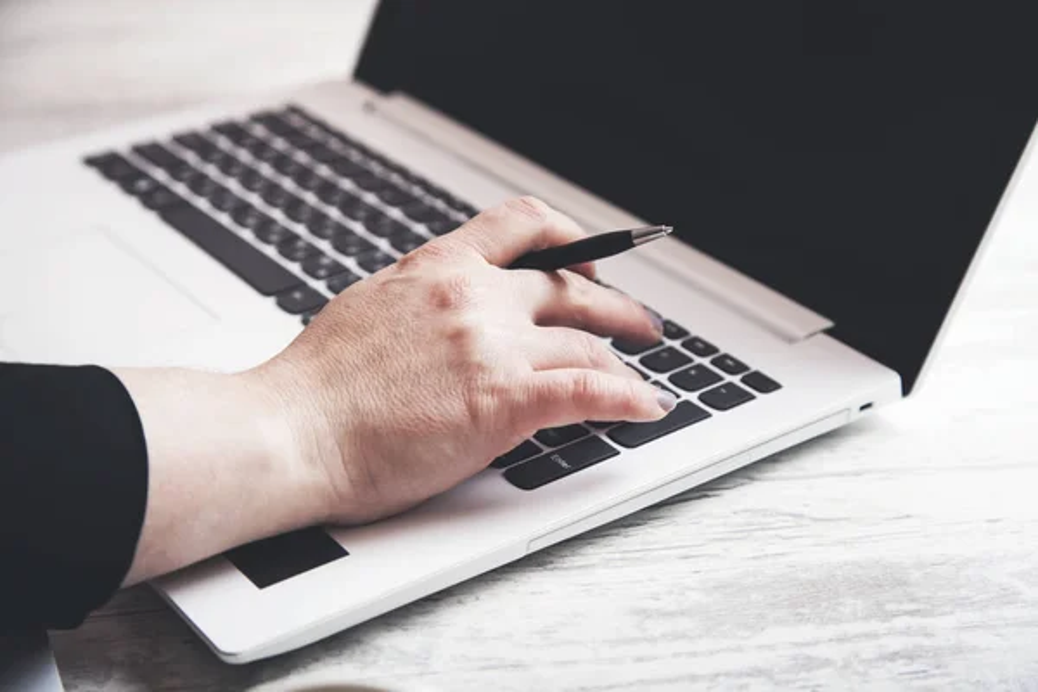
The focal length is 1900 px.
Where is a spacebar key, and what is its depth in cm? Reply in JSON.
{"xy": [230, 249], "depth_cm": 80.4}
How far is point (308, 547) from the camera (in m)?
0.619
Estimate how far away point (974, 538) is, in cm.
66.0
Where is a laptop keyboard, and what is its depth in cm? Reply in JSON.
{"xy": [360, 230], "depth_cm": 82.4}
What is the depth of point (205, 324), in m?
0.746
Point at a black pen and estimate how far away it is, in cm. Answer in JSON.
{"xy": [589, 249], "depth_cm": 68.5}
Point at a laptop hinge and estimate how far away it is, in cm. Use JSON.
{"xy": [604, 217], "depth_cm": 83.0}
